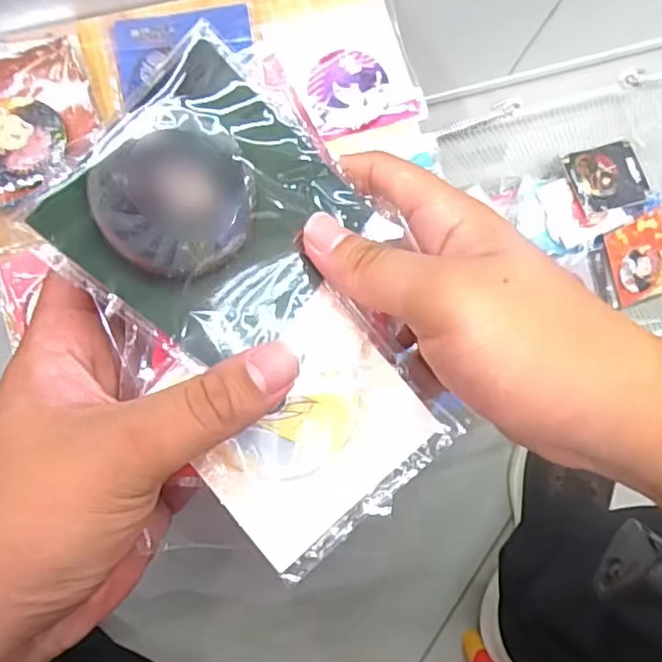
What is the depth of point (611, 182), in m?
0.690
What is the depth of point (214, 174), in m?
0.216
